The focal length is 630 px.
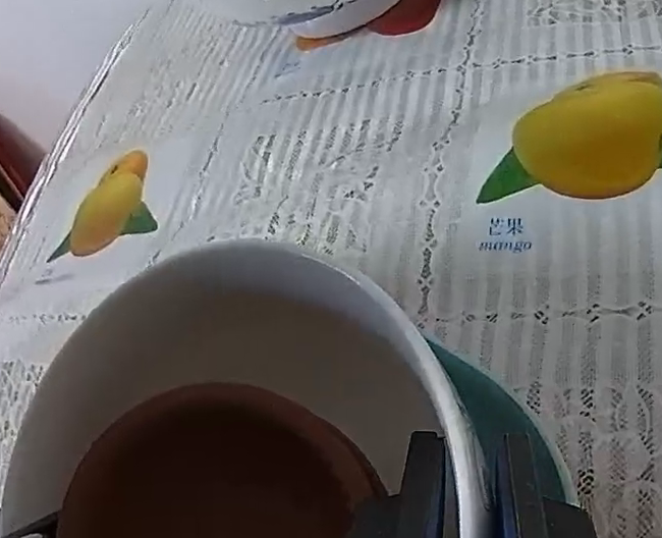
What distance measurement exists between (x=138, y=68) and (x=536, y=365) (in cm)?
34.5

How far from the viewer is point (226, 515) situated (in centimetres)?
13.0

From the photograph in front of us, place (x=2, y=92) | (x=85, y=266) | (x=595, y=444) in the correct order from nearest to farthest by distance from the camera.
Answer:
(x=595, y=444), (x=85, y=266), (x=2, y=92)

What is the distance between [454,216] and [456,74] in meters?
0.078

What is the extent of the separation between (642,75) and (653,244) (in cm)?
7.2

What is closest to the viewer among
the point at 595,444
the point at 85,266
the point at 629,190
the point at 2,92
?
the point at 595,444

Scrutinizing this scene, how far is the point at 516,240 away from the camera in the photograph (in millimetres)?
193

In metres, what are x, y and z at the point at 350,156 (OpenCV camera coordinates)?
(0.007, -0.045, 0.251)

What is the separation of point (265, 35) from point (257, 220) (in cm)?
14.5

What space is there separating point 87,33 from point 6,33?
10.5 cm

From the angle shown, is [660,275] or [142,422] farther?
[660,275]

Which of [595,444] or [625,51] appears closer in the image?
[595,444]

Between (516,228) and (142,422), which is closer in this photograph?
(142,422)

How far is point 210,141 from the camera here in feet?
1.002

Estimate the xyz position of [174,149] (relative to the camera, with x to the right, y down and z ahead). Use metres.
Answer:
(-0.083, -0.062, 0.318)

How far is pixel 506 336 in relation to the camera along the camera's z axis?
17.9 centimetres

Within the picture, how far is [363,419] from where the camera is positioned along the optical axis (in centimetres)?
14.0

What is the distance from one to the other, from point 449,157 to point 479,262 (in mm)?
46

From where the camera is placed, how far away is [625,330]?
0.161 m

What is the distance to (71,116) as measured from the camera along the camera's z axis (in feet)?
1.371

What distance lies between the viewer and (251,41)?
13.77 inches

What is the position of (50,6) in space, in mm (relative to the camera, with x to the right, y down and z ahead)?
(-271, -237, 506)

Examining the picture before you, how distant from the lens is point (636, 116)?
0.621 feet
